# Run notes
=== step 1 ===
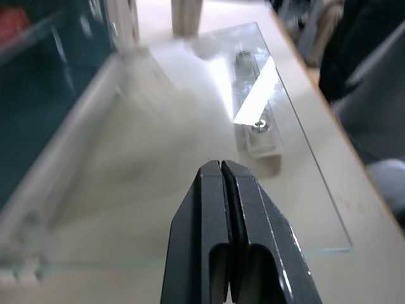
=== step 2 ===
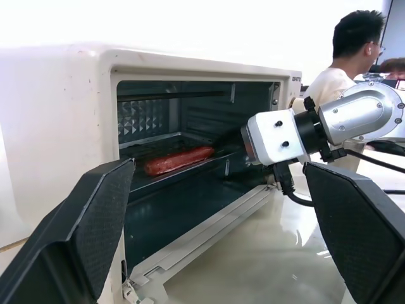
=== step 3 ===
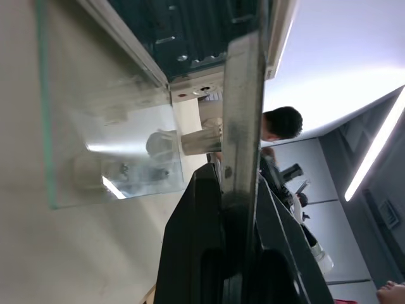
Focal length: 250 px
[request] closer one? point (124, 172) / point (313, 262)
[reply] point (313, 262)
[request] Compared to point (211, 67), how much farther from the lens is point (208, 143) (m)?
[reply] 0.13
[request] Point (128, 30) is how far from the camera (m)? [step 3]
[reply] 0.22
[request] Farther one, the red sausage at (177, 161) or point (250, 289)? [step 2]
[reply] red sausage at (177, 161)
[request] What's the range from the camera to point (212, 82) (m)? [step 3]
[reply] 0.36
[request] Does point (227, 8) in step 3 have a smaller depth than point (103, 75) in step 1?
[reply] no
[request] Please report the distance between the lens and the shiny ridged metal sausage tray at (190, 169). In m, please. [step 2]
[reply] 0.30
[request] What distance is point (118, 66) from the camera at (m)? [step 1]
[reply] 0.30
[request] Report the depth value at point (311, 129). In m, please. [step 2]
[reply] 0.24
